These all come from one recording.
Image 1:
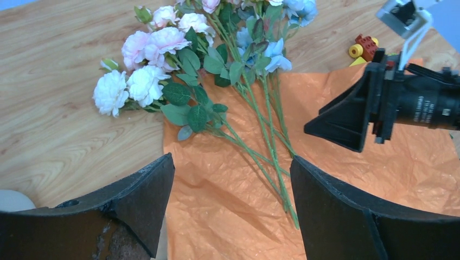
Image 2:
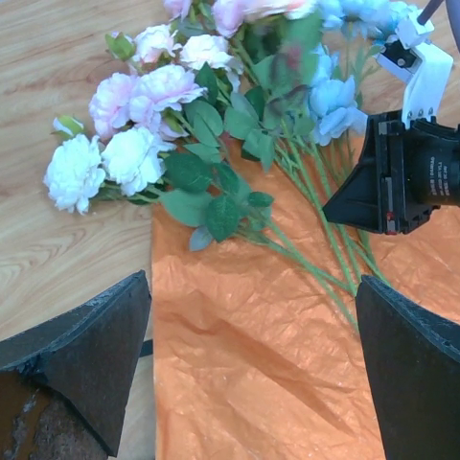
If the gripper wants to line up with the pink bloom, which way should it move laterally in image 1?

Left.

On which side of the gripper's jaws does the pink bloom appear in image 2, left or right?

Left.

